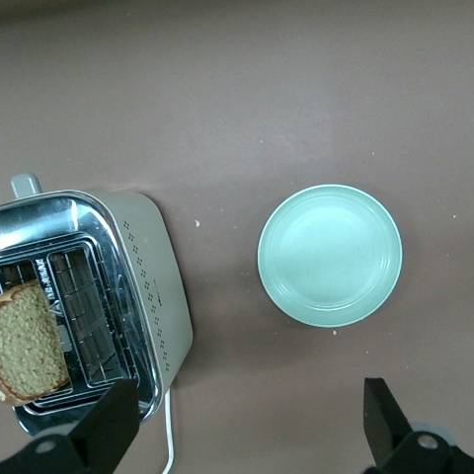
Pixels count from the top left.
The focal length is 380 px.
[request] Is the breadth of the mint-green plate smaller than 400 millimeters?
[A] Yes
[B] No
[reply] A
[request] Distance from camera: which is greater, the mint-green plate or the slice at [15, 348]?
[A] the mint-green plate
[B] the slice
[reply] A
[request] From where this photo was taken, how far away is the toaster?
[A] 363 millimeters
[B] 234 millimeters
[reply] A
